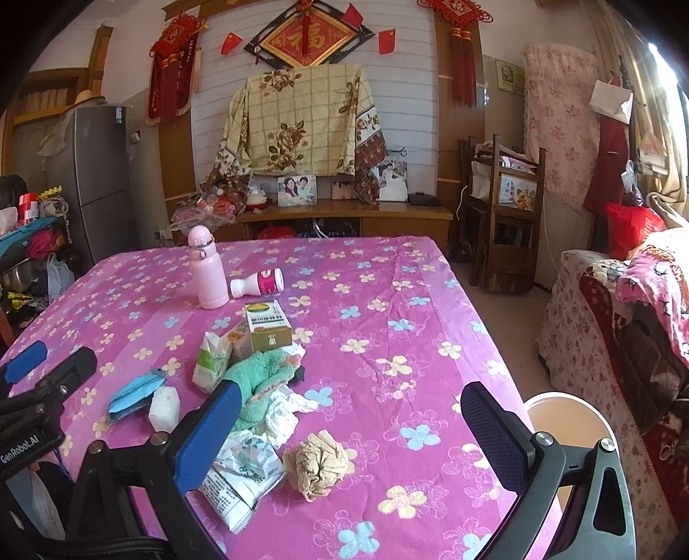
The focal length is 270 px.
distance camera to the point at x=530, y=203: 118.9cm
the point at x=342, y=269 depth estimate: 63.7cm
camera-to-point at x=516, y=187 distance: 115.8cm
